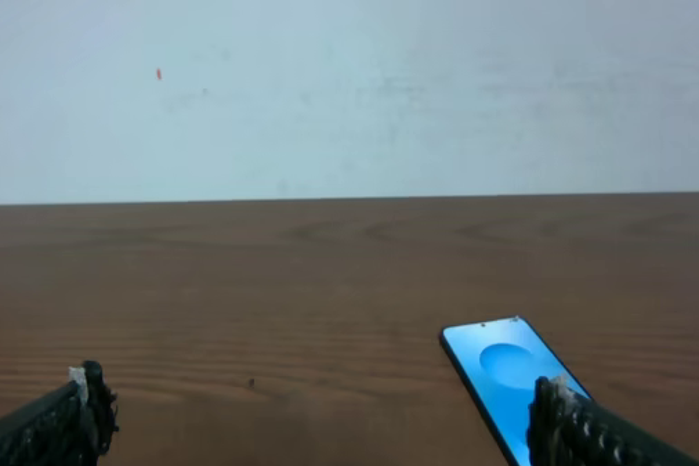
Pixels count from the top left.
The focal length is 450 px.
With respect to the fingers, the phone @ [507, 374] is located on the right.
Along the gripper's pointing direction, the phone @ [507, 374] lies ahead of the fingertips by 0.177 meters.
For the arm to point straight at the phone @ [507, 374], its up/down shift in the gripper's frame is 0.148 meters down.
